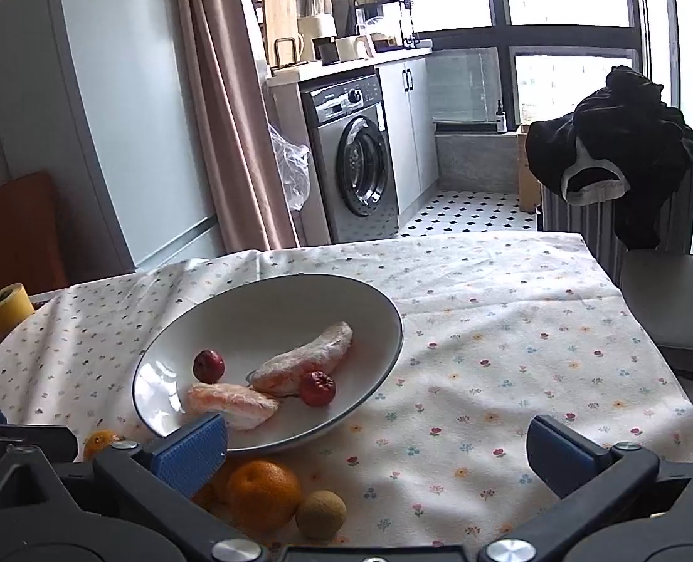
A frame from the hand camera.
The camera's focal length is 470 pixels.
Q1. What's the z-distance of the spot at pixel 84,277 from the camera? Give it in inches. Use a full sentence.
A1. The spot at pixel 84,277 appears at a camera distance of 45.5 inches.

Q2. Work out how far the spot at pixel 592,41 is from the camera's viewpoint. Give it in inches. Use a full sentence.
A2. From where the picture was taken, the spot at pixel 592,41 is about 82.9 inches away.

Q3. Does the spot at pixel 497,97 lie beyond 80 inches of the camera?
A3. yes

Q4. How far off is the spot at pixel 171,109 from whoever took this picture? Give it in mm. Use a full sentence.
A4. In this image, the depth of the spot at pixel 171,109 is roughly 1136 millimeters.

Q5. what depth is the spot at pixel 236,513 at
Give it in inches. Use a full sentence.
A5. From where the picture was taken, the spot at pixel 236,513 is about 9.0 inches away.

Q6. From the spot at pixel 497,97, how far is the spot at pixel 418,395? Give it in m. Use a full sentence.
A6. The distance separating the spot at pixel 497,97 and the spot at pixel 418,395 is roughly 2.730 meters.

